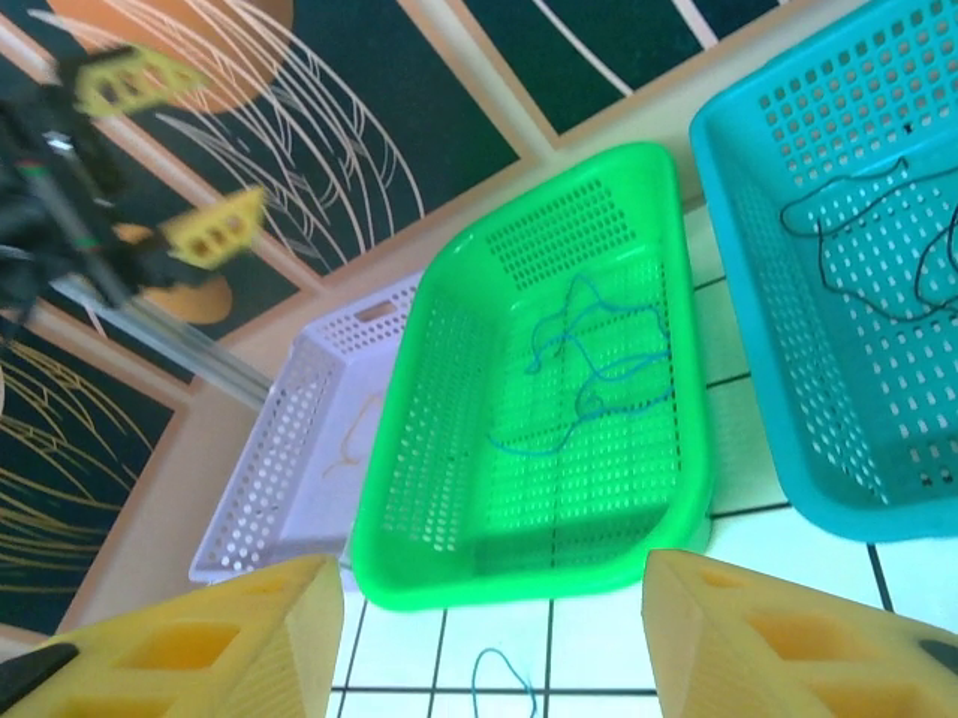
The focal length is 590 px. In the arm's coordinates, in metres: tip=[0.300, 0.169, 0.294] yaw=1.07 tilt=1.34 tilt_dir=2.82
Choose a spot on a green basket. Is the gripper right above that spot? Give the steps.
Green basket: at (530, 477)
Going straight down, the gripper lands: below the picture
Gap right in the picture ≈ -0.164 m
Gap up in the picture ≈ 0.245 m
Picture right, in the arm's axes = (cos(yaw), sin(yaw)) = (cos(1.07), sin(1.07)) = (0.480, 0.877)
Picture up, in the arm's axes = (-sin(yaw), cos(yaw)) = (-0.877, 0.480)
Move = gap right × picture right + gap up × picture up = -0.164 × (0.480, 0.877) + 0.245 × (-0.877, 0.480) = (-0.294, -0.026) m
Target = tip + move = (0.300, 0.169) + (-0.294, -0.026) = (0.006, 0.143) m
Distance to move = √((-0.294)² + (-0.026)²) = 0.295 m
Lined up (within 0.02 m)? 0.295 ≥ 0.02, so no
